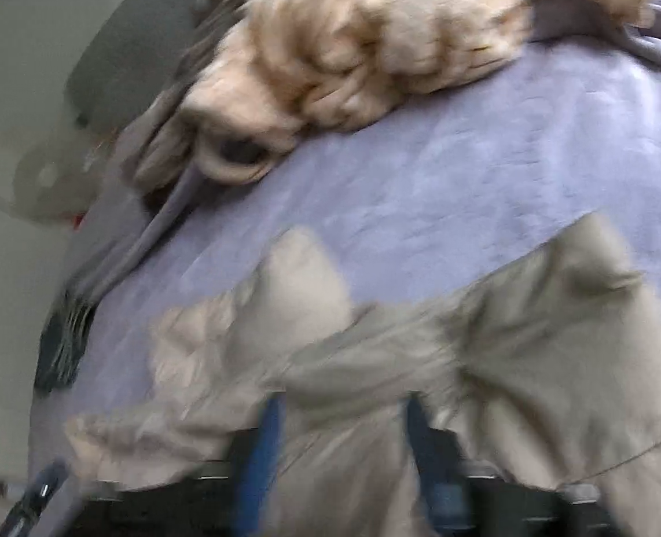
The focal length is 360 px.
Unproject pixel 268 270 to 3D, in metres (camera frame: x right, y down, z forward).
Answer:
(-0.042, 0.001, 0.240)

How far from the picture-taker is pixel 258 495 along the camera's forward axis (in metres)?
0.071

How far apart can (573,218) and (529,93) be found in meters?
0.136

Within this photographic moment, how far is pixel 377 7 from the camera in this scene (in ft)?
0.920

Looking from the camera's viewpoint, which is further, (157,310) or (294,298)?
(157,310)

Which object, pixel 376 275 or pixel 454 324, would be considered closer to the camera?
pixel 454 324

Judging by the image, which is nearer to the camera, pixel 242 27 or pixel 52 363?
pixel 242 27

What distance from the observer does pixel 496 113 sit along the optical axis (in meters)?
0.257

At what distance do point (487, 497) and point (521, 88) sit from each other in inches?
12.44

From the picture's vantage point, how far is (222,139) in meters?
0.440

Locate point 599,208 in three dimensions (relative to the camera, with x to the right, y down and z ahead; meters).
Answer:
(0.166, -0.043, 0.174)

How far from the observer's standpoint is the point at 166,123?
42.8 centimetres

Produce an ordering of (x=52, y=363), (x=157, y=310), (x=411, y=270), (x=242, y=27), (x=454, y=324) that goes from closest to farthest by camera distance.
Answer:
1. (x=454, y=324)
2. (x=411, y=270)
3. (x=242, y=27)
4. (x=157, y=310)
5. (x=52, y=363)

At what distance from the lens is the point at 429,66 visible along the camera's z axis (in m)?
0.301

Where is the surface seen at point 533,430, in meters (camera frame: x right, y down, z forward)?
(0.094, 0.073, 0.133)

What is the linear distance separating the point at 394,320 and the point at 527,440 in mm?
103

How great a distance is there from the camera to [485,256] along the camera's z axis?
0.697 feet

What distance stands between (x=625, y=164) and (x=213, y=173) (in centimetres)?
44.6

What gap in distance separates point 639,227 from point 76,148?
2168 mm

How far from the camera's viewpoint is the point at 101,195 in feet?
3.710

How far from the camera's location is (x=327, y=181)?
0.361m

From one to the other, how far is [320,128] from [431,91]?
0.160m

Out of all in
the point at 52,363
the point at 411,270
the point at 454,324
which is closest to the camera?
the point at 454,324
